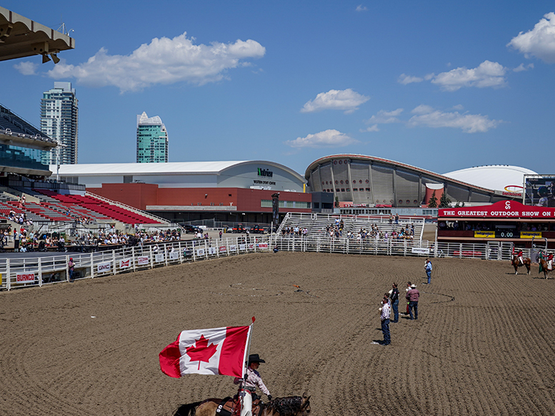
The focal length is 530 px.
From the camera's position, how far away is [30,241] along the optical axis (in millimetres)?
29462

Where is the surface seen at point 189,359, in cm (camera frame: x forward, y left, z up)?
(690, 116, -199)

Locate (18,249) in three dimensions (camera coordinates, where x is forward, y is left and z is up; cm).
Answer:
(2847, 1443, -232)

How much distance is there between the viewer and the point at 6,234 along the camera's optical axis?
30511mm

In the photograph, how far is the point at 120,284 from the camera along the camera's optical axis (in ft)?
73.5

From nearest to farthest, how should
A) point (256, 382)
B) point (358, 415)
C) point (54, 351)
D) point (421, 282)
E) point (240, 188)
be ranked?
point (256, 382)
point (358, 415)
point (54, 351)
point (421, 282)
point (240, 188)

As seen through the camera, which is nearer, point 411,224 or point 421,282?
point 421,282

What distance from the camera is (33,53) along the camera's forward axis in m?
45.1

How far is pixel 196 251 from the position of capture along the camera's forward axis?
110 ft

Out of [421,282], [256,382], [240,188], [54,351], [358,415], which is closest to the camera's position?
[256,382]

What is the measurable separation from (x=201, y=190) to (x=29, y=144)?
24503 mm

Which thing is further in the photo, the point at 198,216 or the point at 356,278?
the point at 198,216

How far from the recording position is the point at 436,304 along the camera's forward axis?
20162 millimetres

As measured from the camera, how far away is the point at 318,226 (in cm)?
5170

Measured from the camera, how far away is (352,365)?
1157 cm

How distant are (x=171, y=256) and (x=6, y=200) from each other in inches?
611

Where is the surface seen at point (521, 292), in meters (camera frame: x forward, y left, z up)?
(23.32, -10.13, -3.56)

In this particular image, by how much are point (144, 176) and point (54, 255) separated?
1813 inches

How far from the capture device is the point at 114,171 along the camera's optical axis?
2919 inches

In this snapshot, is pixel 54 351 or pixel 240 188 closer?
pixel 54 351

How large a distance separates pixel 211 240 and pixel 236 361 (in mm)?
29850

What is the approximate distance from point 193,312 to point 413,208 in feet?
208

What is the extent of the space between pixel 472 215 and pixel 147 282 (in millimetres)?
28847
